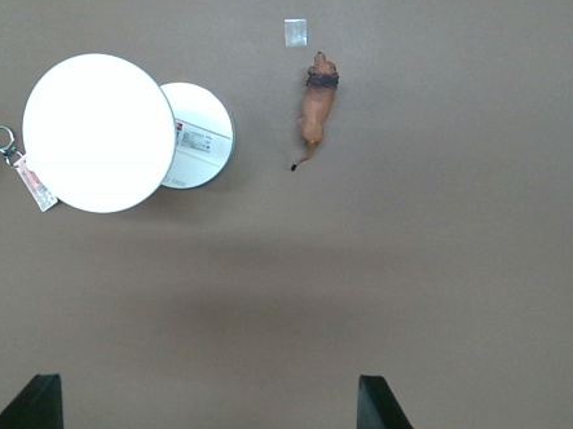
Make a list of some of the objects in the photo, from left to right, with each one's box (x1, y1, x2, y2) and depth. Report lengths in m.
1. small white round disc: [23, 54, 175, 212]; 0.368 m
2. small white round disc: [162, 83, 234, 189]; 0.563 m
3. clear plastic square: [285, 19, 308, 48]; 0.564 m
4. brown plush keychain: [291, 52, 339, 172]; 0.503 m

